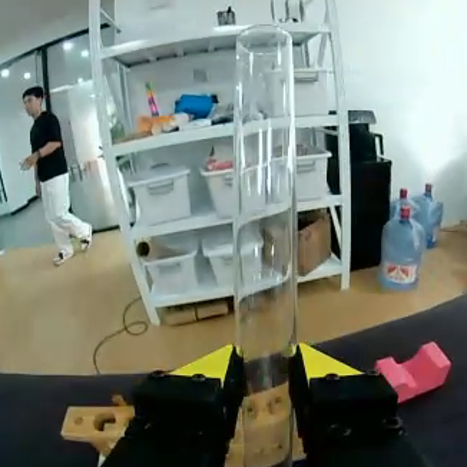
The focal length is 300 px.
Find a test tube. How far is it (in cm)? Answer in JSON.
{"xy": [262, 115], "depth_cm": 9.7}
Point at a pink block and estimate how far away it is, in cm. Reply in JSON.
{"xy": [423, 373], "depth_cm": 28.6}
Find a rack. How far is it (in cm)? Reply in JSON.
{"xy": [113, 89], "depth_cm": 148.8}
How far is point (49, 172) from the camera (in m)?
2.063
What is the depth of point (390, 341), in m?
0.372
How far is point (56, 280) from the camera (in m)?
2.164
